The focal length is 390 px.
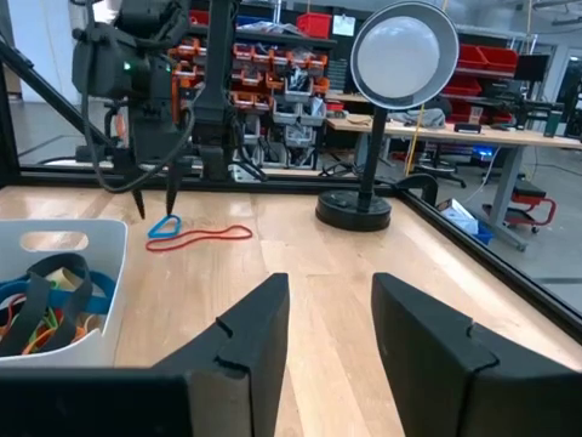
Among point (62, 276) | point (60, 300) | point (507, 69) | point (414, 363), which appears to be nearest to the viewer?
point (414, 363)

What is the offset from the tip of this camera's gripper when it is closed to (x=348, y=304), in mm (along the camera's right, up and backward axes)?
(52, -73, -317)

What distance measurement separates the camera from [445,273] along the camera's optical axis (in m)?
0.51

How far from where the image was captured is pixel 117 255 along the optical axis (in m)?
0.35

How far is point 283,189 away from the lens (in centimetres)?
76.1

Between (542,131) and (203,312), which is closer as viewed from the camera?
(203,312)

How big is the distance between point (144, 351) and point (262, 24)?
210.8cm

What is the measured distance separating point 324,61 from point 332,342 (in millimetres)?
2021

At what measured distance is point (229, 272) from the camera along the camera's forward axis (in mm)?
464

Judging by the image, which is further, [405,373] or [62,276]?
[62,276]

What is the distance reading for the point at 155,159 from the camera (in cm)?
48.8

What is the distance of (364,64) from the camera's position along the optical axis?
48.0cm

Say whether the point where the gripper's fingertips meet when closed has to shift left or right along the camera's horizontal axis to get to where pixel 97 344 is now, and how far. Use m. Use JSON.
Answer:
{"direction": "left", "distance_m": 0.127}

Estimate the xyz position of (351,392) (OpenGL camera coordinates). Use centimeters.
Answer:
(4.7, -13.6, -30.8)

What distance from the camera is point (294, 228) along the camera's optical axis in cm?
60.4

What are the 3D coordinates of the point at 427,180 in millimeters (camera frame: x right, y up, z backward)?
(276, 77, -798)

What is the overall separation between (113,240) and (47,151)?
11.854 ft

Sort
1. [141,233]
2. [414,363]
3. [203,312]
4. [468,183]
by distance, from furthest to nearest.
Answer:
[468,183] > [141,233] > [203,312] > [414,363]

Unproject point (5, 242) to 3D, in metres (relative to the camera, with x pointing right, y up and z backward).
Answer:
(-0.255, -0.021, -0.349)

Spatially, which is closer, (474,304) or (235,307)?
(235,307)

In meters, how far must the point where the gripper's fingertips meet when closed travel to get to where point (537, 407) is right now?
0.07

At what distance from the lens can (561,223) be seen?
3.13 meters

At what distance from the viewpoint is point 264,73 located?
2.20m

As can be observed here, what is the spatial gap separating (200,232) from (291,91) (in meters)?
1.77

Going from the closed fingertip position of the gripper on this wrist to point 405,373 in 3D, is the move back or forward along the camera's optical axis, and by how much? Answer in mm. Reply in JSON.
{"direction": "back", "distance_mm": 27}

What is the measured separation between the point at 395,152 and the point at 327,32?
5.344ft

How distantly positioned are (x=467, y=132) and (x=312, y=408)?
246.7 cm
